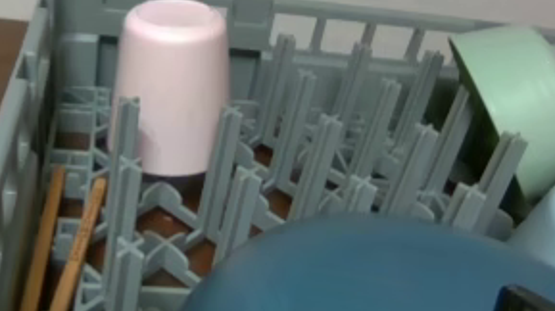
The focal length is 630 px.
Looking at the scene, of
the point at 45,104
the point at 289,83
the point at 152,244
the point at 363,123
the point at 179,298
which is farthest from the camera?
the point at 289,83

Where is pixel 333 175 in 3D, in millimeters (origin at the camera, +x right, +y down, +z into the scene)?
(36, 13, 443)

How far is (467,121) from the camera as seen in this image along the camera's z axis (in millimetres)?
416

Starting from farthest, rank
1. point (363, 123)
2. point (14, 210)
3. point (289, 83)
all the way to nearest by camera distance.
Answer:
point (289, 83) > point (363, 123) > point (14, 210)

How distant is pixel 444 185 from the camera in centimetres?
44.2

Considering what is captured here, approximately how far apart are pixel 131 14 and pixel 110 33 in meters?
0.115

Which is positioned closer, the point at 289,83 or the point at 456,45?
the point at 456,45

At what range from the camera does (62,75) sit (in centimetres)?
43.6

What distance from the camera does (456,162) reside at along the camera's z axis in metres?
0.445

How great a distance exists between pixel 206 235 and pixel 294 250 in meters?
0.130

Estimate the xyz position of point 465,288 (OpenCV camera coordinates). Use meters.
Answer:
(0.064, 0.046, 0.234)

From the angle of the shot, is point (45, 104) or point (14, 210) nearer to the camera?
point (14, 210)

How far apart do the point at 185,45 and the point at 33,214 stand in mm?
120

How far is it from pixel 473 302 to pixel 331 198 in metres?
0.166

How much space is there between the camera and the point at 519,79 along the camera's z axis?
1.283 ft

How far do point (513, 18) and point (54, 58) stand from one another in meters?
0.477

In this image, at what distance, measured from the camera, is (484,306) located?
8.97 inches

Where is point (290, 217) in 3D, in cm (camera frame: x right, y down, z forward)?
(0.6, 3.6, 36.9)

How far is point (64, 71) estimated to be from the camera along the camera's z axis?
43.7 centimetres

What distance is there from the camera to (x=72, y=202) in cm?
35.7

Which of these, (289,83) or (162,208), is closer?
(162,208)

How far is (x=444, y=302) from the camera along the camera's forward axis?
0.740ft

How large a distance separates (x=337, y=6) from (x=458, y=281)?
0.934 feet
